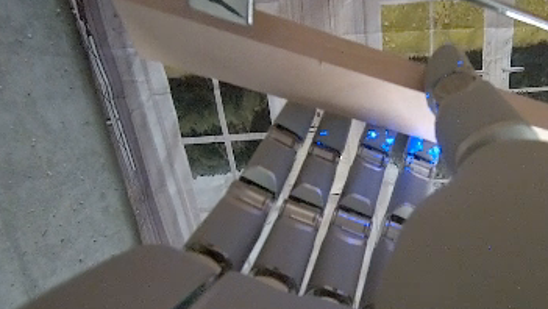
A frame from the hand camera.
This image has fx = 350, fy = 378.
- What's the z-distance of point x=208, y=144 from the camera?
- 66.6 cm
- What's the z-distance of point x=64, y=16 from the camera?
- 70.1 cm
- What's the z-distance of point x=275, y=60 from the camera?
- 13.4 cm
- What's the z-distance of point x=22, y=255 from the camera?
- 59.5 cm
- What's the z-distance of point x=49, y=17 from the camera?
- 69.3 cm
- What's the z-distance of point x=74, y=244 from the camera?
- 67.4 cm
